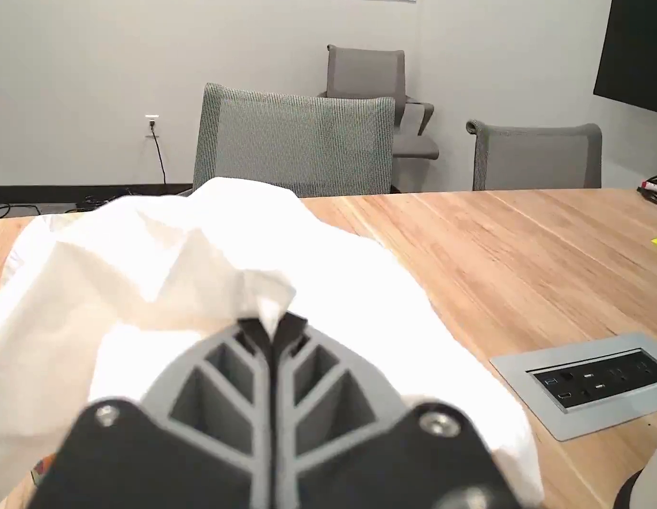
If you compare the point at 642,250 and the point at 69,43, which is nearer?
the point at 642,250

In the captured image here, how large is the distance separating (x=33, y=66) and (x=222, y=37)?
37.90 inches

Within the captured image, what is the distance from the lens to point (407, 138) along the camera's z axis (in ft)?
7.772

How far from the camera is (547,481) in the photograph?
1.289 ft

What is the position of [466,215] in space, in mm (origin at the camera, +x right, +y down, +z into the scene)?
(271, -72, 918)

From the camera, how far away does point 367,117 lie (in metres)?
1.039

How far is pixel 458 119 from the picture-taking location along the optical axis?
2.191 meters

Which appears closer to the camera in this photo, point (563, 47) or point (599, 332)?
point (599, 332)

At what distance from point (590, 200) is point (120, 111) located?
2111mm

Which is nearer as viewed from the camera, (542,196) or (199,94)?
(542,196)

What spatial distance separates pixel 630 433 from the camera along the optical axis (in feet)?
1.464

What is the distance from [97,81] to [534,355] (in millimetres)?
2306

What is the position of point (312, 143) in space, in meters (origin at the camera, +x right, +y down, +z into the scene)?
(-0.030, -0.251, 1.051)

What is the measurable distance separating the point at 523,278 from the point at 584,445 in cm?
31.4

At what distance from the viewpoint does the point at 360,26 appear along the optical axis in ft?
7.816

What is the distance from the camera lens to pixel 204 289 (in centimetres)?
10.4

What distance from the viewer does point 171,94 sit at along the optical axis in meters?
2.252
